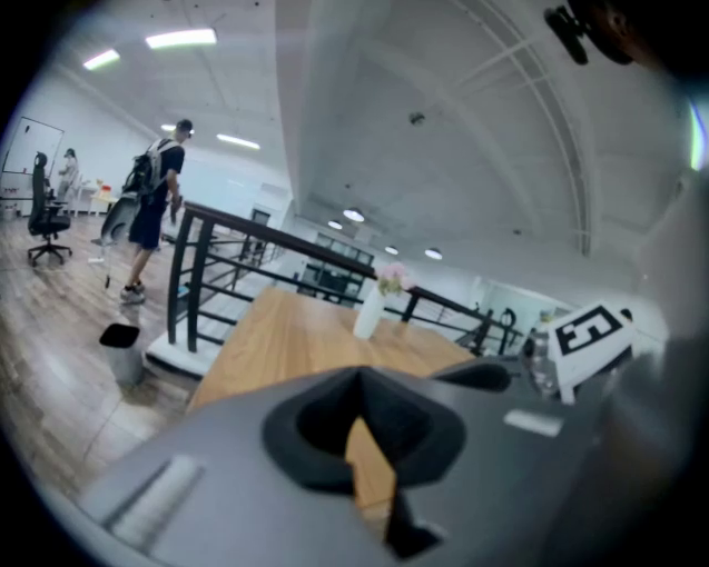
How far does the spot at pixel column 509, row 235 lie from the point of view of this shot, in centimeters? 366.0 cm
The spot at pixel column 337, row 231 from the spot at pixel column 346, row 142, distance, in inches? 163.9 in
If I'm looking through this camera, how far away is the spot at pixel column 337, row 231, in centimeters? 682.2 cm
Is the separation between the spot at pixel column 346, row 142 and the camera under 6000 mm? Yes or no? yes
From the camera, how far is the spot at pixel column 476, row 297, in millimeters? 5255 mm
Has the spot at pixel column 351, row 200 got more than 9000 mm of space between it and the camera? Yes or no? no
